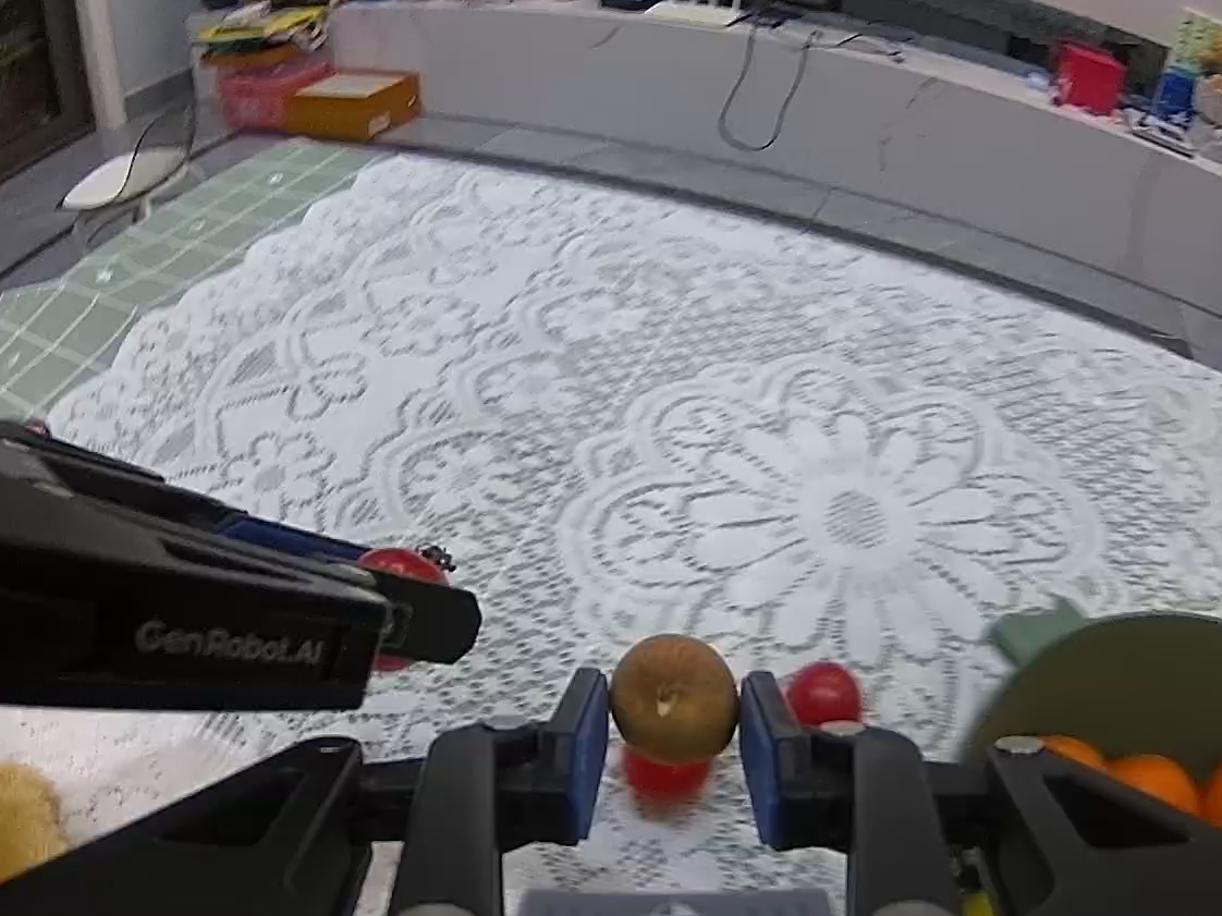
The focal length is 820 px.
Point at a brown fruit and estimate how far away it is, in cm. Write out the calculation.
Pixel: (673, 689)
Endpoints: (673, 634), (673, 765)
Span in pixels = 765 - 634 = 131 px
Physical span ≈ 2.5 cm
Distance = focal length · physical span / span in pixels = 820 · 2.5 / 131 = 15.6 cm
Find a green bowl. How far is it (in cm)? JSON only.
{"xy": [1193, 689], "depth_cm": 23.2}
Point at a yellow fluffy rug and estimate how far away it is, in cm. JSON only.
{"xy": [20, 808], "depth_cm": 21.2}
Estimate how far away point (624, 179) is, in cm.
164.0
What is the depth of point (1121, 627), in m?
0.226
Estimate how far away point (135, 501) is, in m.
0.156
